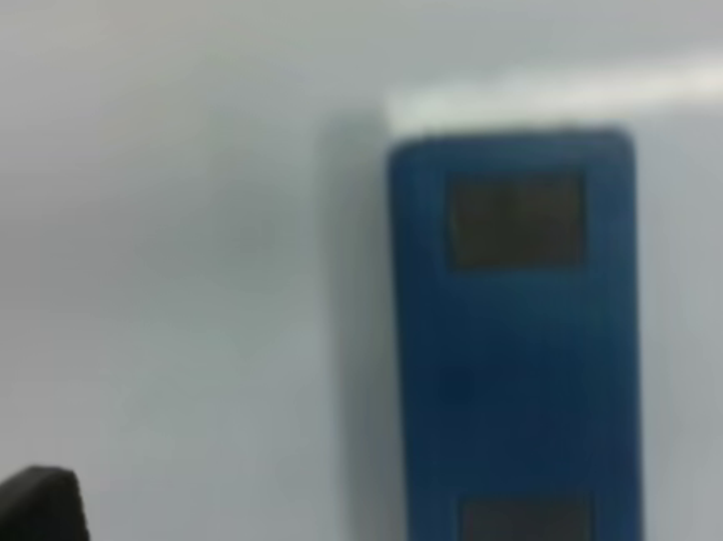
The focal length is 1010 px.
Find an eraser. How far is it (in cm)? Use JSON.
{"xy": [517, 370], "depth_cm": 20.6}
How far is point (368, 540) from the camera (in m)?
0.232
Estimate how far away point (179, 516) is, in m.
0.233
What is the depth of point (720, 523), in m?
0.227
